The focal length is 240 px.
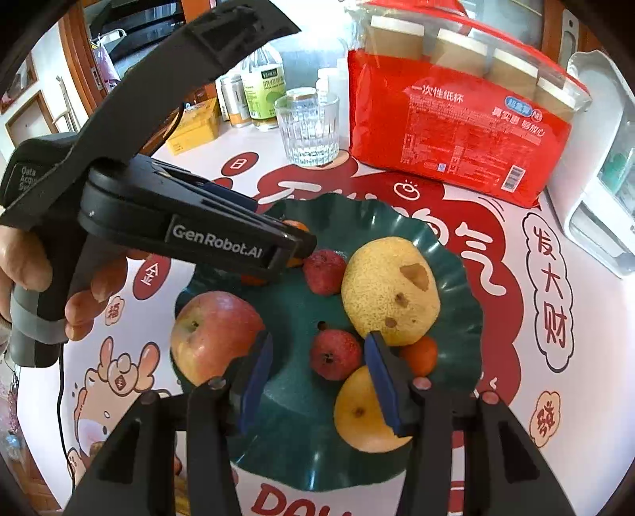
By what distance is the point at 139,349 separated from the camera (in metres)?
0.18

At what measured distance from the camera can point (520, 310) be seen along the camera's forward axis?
17.5 centimetres

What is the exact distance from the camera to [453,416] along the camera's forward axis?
2.48 inches

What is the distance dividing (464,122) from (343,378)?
266mm

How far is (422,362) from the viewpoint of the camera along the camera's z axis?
0.14m

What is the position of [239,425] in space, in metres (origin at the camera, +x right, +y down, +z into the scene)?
(-0.024, 0.047, 0.061)

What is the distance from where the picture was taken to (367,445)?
0.10m

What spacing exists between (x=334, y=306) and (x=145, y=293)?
20.5 cm

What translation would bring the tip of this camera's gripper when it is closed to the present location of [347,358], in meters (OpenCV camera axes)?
(0.017, 0.015, 0.011)

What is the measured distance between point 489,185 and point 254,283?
300 millimetres

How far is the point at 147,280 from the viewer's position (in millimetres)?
226

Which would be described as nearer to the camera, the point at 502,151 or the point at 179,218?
the point at 179,218

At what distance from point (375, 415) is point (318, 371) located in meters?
0.05

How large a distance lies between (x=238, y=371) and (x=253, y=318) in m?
0.07

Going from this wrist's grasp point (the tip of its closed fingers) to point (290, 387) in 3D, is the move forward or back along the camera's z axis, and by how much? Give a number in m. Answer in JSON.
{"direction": "forward", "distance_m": 0.031}

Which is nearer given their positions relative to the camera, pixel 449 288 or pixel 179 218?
pixel 179 218

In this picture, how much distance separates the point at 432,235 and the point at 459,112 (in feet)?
0.46

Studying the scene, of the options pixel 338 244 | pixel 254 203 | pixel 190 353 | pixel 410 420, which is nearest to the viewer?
pixel 410 420

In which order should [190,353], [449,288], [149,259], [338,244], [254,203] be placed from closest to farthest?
[190,353] < [449,288] < [254,203] < [338,244] < [149,259]

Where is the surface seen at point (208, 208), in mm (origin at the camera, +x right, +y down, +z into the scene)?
(-37, -21, 73)

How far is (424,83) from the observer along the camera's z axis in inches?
6.50

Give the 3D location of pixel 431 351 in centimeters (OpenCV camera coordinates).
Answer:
(7.5, 5.2, 14.3)

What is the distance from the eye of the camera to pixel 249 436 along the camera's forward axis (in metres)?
0.13

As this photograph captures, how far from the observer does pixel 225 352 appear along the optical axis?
125 mm

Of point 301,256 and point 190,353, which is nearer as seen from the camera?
point 190,353

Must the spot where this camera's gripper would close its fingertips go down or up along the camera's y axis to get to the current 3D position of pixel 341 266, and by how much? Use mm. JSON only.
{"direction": "up", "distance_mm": 42}

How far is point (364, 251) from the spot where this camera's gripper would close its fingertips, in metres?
0.06
